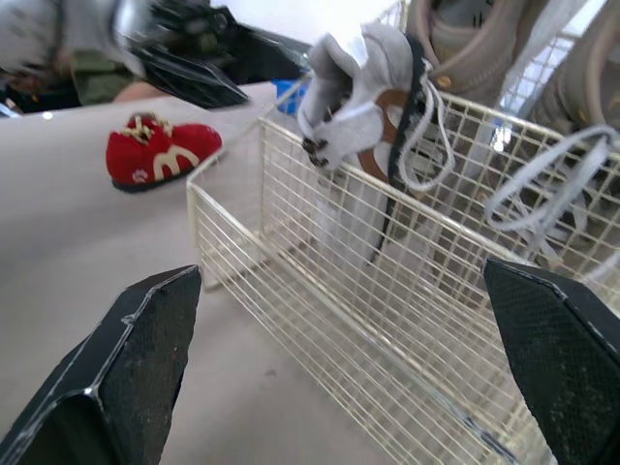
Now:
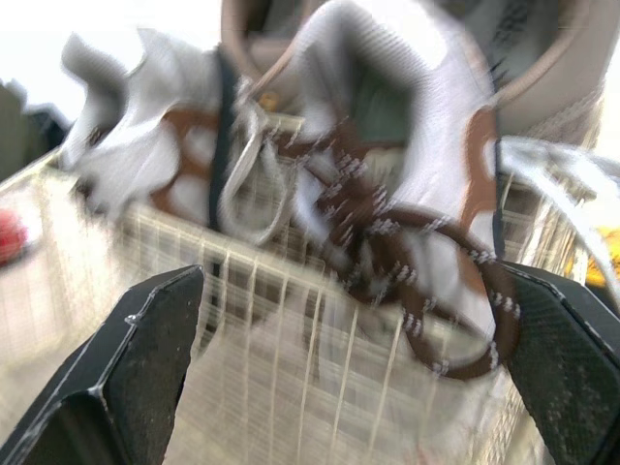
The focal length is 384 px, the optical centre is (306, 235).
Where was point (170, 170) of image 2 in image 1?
[374, 140]
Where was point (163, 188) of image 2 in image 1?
[366, 151]
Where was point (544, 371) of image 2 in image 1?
on the gripper
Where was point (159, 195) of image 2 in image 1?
[363, 155]
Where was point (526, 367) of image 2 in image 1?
on the gripper
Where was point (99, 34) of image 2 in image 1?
[345, 37]
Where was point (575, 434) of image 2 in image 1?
on the gripper
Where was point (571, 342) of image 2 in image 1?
on the gripper
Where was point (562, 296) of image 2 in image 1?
on the gripper
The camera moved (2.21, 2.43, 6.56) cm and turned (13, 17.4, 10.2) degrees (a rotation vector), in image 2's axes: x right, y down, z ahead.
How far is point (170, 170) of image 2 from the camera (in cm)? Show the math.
Same point in image 1: (374, 140)
Lens distortion: small
Corrected for the turn = (374, 140) rotated by (-13, -17.4, -10.2) degrees = (247, 229)
Shift in x = 247 - 170 = 77 px
Pixels from centre = 247 - 306 = -59 px
Depth = (focal length * move right - pixels from centre * move ahead) / shift = (384 * 2.21 - (-59) * 6.56) / 77 = (848.64 - (-387.04)) / 77 = 1235.68 / 77 = 16.0 cm
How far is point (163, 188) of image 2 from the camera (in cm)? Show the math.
Same point in image 1: (366, 151)
Lens distortion: small
Corrected for the turn = (366, 151) rotated by (-13, -17.4, -10.2) degrees = (241, 241)
Shift in x = 241 - 163 = 78 px
Pixels from centre = 241 - 306 = -65 px
Depth = (focal length * move right - pixels from centre * move ahead) / shift = (384 * 2.21 - (-65) * 6.56) / 78 = (848.64 - (-426.4)) / 78 = 1275.04 / 78 = 16.3 cm
